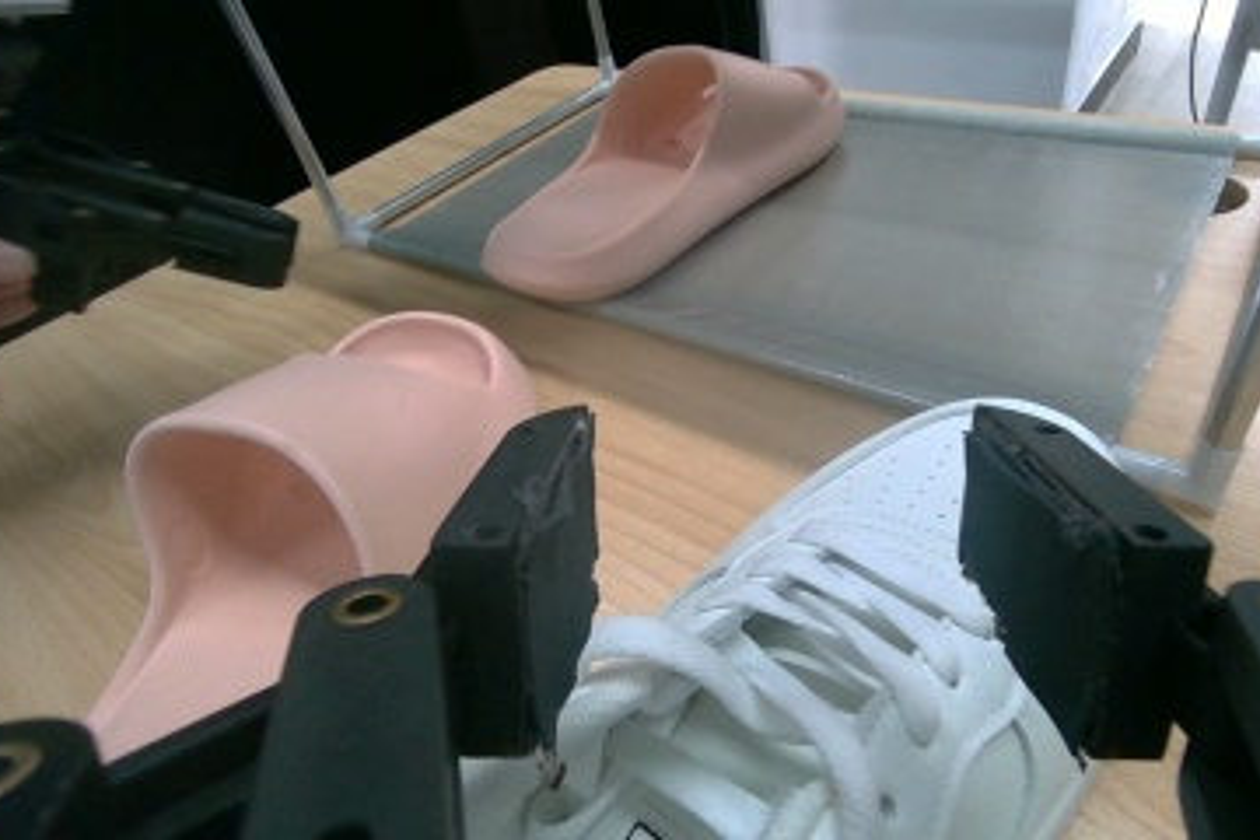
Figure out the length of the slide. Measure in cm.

20.4 cm

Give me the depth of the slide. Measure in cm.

42.1 cm

